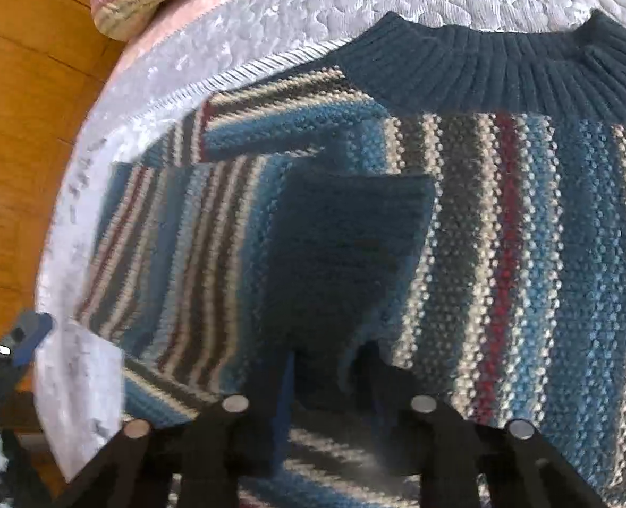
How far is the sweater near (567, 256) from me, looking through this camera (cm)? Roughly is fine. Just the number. 9
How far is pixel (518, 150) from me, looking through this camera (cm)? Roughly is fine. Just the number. 11
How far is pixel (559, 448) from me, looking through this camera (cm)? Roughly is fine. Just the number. 8
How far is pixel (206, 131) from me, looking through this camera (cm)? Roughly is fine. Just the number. 22
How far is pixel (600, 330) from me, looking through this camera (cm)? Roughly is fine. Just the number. 8
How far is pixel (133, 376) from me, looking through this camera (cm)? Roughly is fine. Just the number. 22
